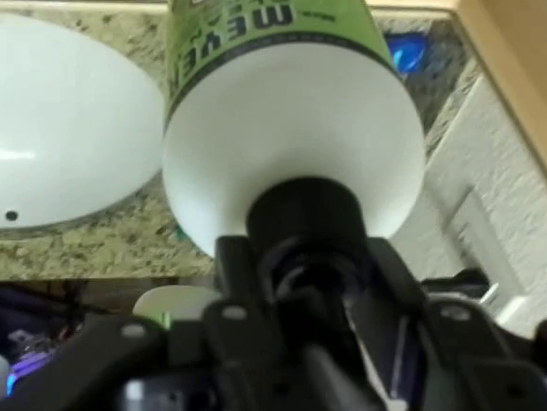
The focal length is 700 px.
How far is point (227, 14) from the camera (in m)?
0.191
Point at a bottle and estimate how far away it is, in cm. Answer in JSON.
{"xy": [292, 107], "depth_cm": 16.9}
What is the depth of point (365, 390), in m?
0.136
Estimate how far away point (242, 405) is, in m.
0.094
